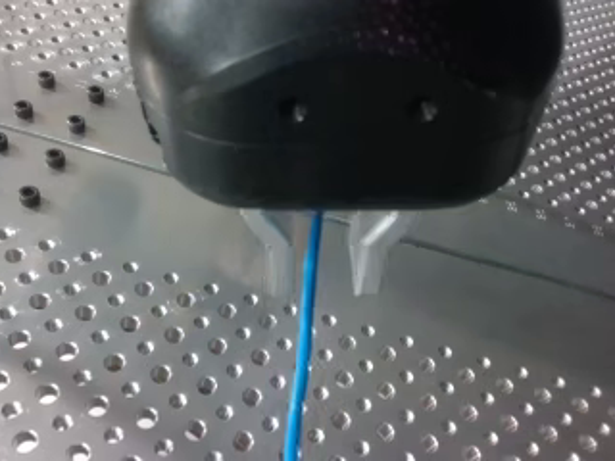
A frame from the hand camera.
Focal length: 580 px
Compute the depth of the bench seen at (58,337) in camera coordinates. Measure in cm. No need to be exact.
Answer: 24
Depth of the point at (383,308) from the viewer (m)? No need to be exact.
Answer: 0.30
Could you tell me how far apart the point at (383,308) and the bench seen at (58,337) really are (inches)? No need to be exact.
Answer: 6
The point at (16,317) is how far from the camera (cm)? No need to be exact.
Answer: 24
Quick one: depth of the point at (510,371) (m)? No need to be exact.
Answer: 0.29
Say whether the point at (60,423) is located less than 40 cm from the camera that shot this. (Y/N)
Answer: Y
